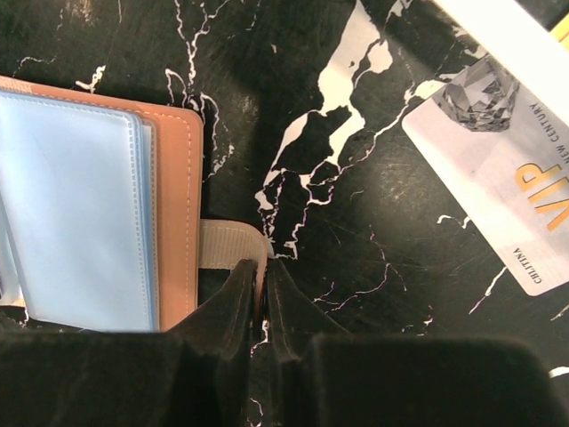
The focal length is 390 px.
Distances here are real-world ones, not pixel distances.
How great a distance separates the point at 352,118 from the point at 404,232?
0.045m

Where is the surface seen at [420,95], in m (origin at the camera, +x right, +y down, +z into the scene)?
(0.041, -0.035, 0.118)

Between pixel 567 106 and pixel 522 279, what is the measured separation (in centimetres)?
8.6

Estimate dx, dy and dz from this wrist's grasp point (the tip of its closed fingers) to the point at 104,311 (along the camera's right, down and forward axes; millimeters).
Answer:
(-65, 20, 6)

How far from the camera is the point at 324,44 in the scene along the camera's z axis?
114 millimetres

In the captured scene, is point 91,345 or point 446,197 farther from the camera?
point 446,197

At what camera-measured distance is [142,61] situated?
0.395ft

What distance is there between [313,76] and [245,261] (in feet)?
0.220

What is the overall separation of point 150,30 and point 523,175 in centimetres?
12.5

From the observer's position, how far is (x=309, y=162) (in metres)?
0.131

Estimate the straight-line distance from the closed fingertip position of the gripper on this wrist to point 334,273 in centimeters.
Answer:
2.9

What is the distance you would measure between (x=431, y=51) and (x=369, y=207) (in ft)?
0.170

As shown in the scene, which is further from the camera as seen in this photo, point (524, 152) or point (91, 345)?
point (524, 152)

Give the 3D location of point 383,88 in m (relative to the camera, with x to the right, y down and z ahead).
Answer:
(0.030, -0.038, 0.118)

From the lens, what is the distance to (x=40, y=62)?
4.86 inches

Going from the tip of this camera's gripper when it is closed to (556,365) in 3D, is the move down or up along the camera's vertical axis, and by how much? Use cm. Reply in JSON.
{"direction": "down", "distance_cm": 4.1}

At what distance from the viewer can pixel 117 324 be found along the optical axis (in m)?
0.157

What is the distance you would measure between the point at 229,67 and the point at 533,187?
0.341ft

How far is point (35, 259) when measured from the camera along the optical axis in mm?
146

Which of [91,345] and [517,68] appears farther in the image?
[517,68]

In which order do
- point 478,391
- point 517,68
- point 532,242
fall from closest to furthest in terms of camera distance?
point 478,391
point 517,68
point 532,242

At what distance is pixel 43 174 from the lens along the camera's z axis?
0.422 feet

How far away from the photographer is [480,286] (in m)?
0.146

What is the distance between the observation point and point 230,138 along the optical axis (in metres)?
0.129

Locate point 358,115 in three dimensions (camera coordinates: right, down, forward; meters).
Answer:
(0.023, -0.031, 0.122)

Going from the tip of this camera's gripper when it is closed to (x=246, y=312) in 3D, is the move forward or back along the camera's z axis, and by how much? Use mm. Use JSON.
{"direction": "back", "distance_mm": 55}

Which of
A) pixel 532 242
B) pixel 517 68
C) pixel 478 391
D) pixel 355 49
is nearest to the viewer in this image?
pixel 478 391
